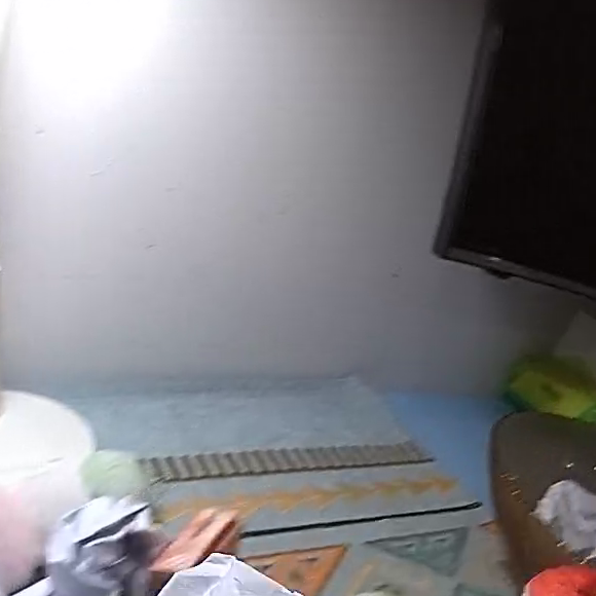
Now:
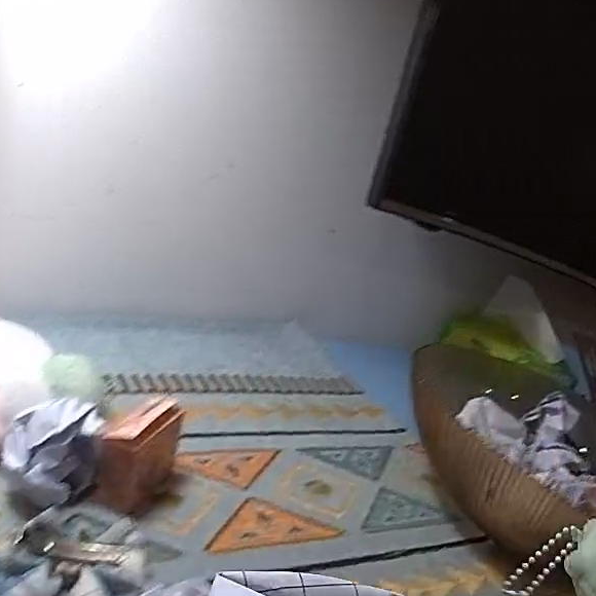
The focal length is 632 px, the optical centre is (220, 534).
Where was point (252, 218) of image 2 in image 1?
[307, 267]
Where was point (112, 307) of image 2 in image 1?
[158, 372]
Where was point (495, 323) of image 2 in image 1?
[566, 365]
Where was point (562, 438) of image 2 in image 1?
out of view
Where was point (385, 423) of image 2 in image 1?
[458, 498]
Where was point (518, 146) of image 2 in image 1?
[591, 179]
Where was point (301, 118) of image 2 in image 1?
[355, 154]
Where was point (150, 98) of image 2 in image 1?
[188, 139]
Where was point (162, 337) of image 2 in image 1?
[215, 404]
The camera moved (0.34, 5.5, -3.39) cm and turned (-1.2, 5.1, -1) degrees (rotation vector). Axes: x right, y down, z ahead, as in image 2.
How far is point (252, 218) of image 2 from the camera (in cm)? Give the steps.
In image 1: (307, 267)
Lens distortion: too large to triangulate
Depth ≈ 50.3 cm
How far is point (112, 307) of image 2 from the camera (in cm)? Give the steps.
In image 1: (158, 372)
Lens distortion: too large to triangulate
Depth ≈ 50.6 cm
